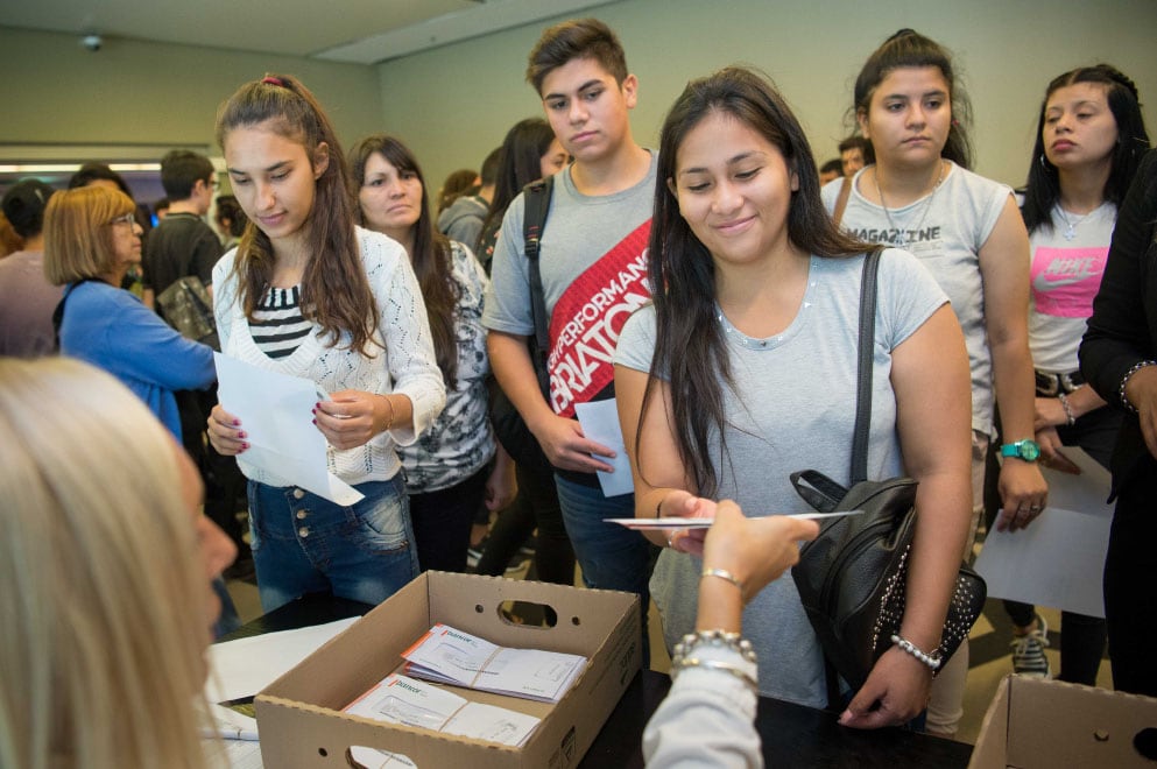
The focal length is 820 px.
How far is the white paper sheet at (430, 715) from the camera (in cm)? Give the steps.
Edge pixels: (362, 694), (535, 728)
Actual size ≈ 23.4 cm
Size in the image = √((535 - 362)² + (728 - 694)²) = 176 px
Depth = focal length · actual size / size in the image = 820 · 23.4 / 176 = 109.0 cm
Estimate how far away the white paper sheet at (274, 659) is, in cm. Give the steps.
Edge pixels: (211, 650), (360, 617)
Actual size ≈ 23.8 cm
Size in the image = √((360 - 211)² + (650 - 617)²) = 153 px
Depth = focal length · actual size / size in the image = 820 · 23.8 / 153 = 127.6 cm
